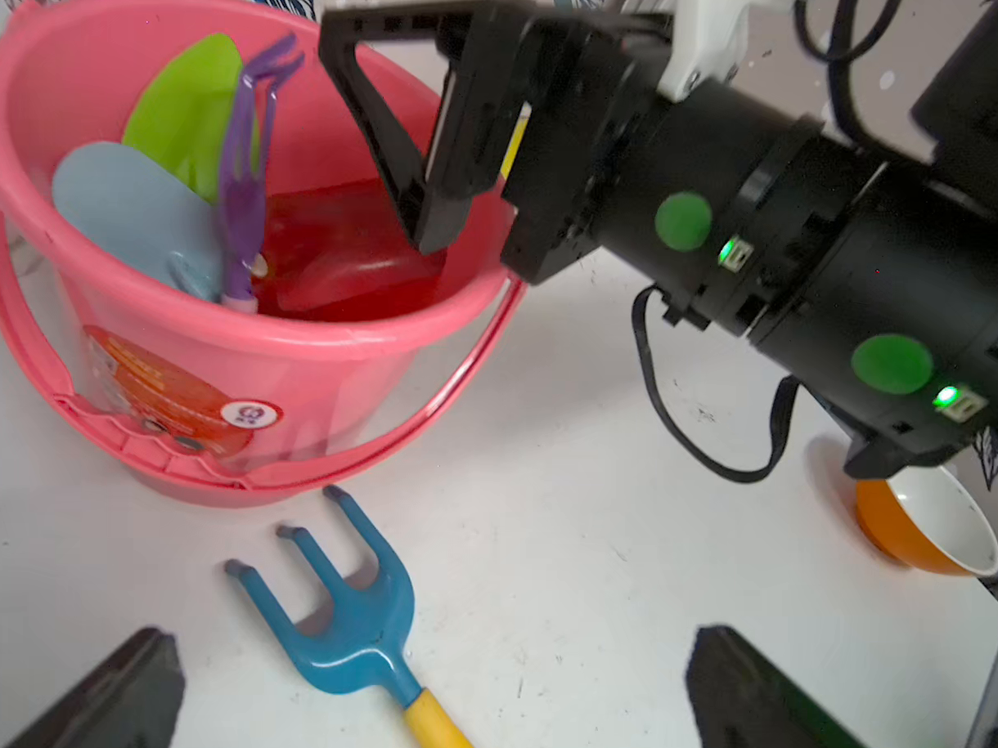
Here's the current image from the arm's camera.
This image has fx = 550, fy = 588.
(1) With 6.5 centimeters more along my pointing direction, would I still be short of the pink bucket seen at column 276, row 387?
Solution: Yes
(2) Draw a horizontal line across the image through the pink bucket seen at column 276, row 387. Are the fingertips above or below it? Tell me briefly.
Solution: The fingertips appear below the pink bucket seen at column 276, row 387 in the image.
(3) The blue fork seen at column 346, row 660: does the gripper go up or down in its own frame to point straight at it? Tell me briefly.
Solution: Move the gripper down.
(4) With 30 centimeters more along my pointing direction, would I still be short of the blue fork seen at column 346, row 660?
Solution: No
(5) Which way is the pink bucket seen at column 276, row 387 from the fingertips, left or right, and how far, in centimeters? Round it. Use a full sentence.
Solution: The horizontal offset in the image from the tool tip to the pink bucket seen at column 276, row 387 is 6 centimeters to the left.
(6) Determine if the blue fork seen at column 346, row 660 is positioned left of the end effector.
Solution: Yes
